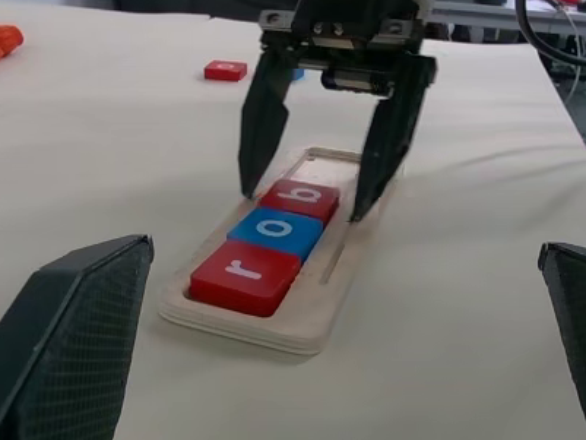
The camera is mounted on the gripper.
what is distance of the wooden tray located at 278,332 to the camera
[1] 184 mm [2] 367 mm [3] 92 mm [4] 46 mm
Answer: 1
what is distance of the point at 500,174 to the camera
[1] 172 mm [2] 1255 mm [3] 647 mm [4] 334 mm
Answer: 4
what is distance of the point at 355,47 to the camera
[1] 237 mm [2] 375 mm [3] 941 mm [4] 594 mm
Answer: 1
what is distance of the point at 364,277 to the camera
[1] 551 mm [2] 232 mm [3] 358 mm [4] 848 mm
Answer: 2
what is distance of the point at 227,72 to the camera
[1] 683 mm [2] 474 mm
Answer: 2
